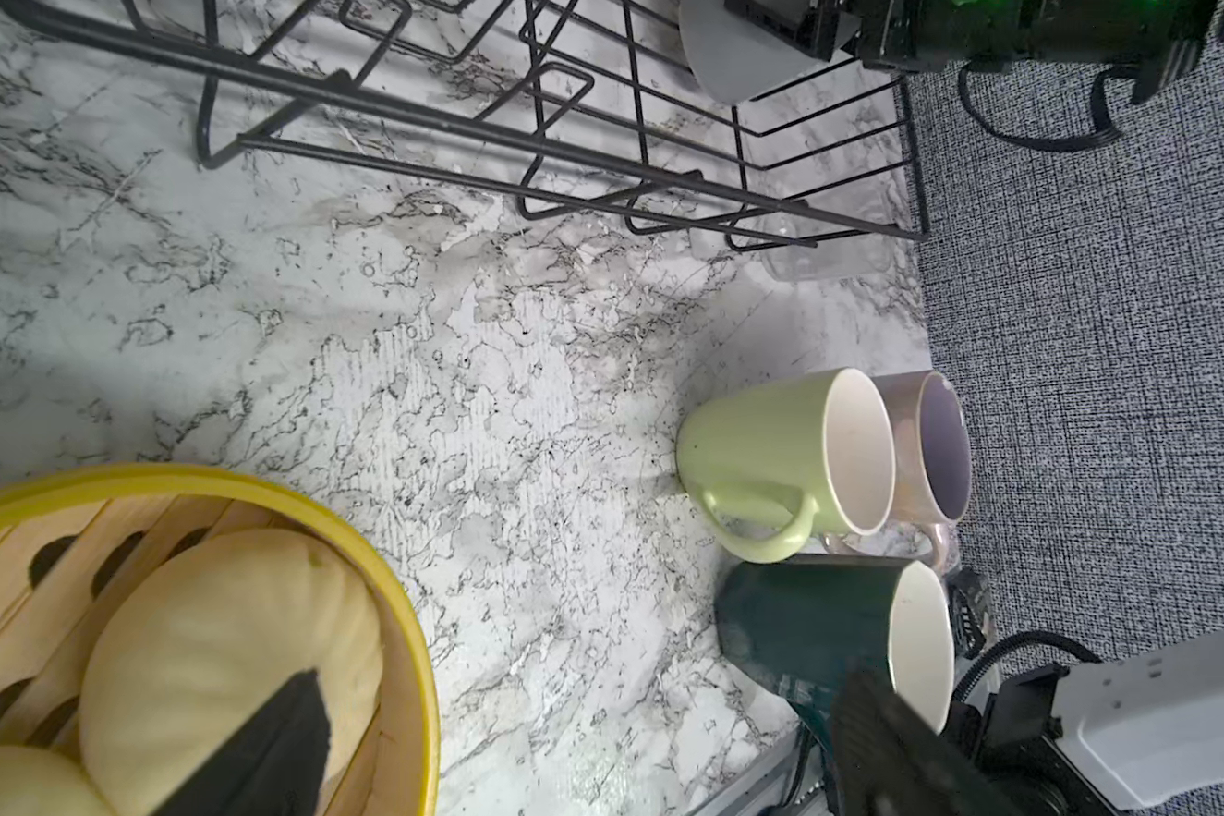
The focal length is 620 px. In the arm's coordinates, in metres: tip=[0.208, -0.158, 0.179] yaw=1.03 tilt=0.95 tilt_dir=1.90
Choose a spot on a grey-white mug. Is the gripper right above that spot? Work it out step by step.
Grey-white mug: pixel (723, 57)
Where the gripper would land: (310, 616)
Gap right in the picture ~ 0.237 m
Gap up in the picture ~ 0.283 m
Picture right, in the arm's axes = (cos(yaw), sin(yaw)) = (cos(1.03), sin(1.03)) = (0.515, 0.857)
Picture up, in the arm's axes = (-sin(yaw), cos(yaw)) = (-0.857, 0.515)
Move = gap right * picture right + gap up * picture up = 0.237 * (0.515, 0.857) + 0.283 * (-0.857, 0.515) = (-0.120, 0.349) m
Goal = tip + move = (0.208, -0.158) + (-0.120, 0.349) = (0.088, 0.191) m
Length of the move = sqrt((-0.120)**2 + 0.349**2) = 0.369 m
Lined up (within 0.02 m)? 0.369 >= 0.02, so no
